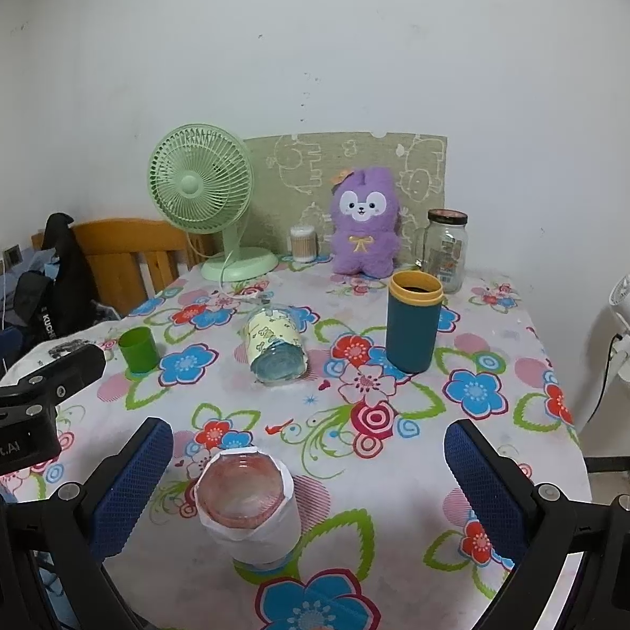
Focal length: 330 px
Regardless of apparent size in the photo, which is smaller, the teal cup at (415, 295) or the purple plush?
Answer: teal cup
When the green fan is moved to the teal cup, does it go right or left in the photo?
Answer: right
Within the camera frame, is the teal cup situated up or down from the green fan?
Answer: down
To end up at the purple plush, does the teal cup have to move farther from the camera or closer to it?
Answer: farther
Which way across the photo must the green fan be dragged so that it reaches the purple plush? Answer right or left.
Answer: right
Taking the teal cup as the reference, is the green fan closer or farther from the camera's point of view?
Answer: farther
